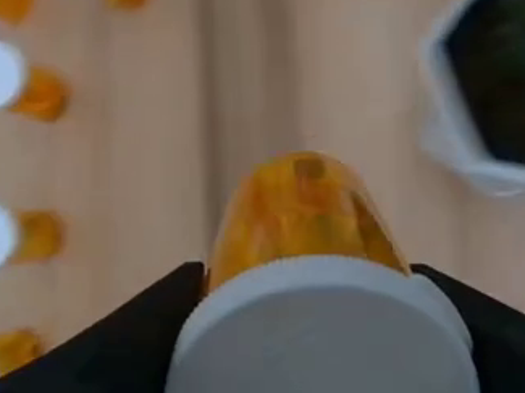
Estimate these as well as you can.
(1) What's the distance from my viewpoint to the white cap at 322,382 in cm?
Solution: 7.1 cm
